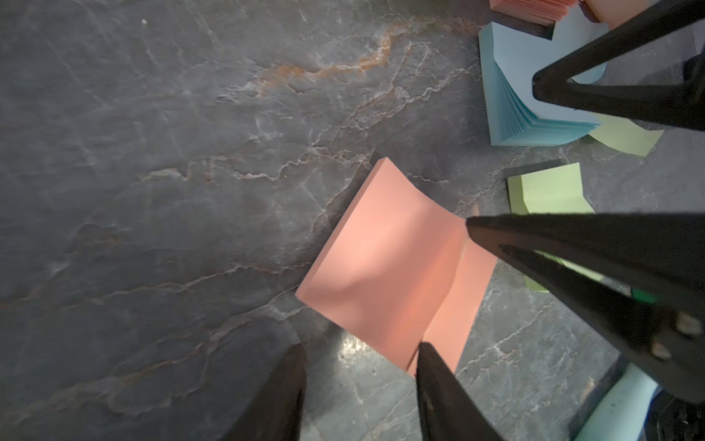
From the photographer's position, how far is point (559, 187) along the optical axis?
0.181 metres

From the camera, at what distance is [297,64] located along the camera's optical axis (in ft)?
0.394

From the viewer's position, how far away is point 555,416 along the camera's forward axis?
179 millimetres

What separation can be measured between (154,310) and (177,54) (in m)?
0.094

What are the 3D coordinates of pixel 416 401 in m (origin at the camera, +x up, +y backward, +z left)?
(-0.092, -0.133, -0.033)

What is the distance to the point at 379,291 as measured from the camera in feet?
0.378

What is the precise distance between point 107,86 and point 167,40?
0.028 metres

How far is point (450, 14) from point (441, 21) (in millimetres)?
11

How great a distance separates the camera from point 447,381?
0.242 ft

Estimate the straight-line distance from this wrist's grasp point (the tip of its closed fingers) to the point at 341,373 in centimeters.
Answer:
3.0

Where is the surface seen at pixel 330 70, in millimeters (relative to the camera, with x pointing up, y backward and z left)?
(71, -127, 13)

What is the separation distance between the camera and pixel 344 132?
0.419 feet

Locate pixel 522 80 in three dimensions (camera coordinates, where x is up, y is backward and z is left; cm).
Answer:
(8.5, -16.4, -11.0)

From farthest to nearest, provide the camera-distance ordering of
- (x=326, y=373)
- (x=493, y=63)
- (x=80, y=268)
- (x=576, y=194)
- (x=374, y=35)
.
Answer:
(x=576, y=194) > (x=493, y=63) > (x=374, y=35) > (x=326, y=373) > (x=80, y=268)

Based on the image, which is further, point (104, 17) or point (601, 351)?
point (601, 351)

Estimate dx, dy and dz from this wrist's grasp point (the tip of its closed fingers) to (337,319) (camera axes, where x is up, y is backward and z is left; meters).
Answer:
(0.009, -0.014, 0.008)

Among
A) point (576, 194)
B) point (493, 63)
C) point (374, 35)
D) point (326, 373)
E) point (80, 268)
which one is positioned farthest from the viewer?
point (576, 194)

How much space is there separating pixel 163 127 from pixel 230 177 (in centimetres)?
2.9

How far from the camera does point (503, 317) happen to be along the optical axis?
16.4 cm

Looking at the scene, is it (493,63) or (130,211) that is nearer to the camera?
(130,211)

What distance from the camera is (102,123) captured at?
0.292ft

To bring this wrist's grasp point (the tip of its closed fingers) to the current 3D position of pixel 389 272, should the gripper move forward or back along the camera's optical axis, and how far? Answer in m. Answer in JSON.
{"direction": "forward", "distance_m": 0.023}

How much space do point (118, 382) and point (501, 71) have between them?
24.0 cm

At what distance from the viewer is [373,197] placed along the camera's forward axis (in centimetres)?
12.2

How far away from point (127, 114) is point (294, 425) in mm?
120

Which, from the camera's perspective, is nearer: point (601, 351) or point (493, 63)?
point (493, 63)

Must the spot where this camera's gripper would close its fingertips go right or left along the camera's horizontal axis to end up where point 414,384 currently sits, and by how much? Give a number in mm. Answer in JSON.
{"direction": "right", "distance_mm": 31}
